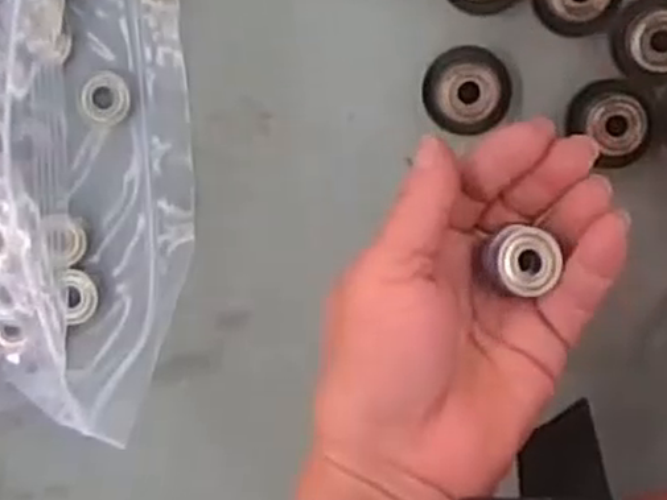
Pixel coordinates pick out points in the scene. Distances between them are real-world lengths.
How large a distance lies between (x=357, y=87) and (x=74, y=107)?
0.107m

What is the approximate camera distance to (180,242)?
1.194 ft

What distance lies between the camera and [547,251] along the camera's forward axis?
313 mm

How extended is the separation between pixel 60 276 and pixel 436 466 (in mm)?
160

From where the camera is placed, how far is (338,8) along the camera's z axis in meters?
0.345

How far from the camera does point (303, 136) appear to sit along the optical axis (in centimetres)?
36.0

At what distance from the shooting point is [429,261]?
0.302 metres

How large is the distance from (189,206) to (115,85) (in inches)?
2.11

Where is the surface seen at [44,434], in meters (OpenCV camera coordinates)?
(-0.118, 0.074, 0.402)

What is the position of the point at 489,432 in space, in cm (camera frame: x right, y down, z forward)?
(4.6, 5.2, 29.0)

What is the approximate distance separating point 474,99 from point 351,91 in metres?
0.046

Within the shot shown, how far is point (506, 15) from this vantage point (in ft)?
1.116

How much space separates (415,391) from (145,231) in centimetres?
13.6

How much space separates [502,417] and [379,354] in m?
0.043

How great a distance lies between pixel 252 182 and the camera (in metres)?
0.365

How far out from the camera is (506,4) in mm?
338

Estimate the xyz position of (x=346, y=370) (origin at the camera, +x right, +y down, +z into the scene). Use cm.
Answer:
(0.4, 3.4, 29.0)

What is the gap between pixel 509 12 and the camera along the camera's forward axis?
34.0 cm
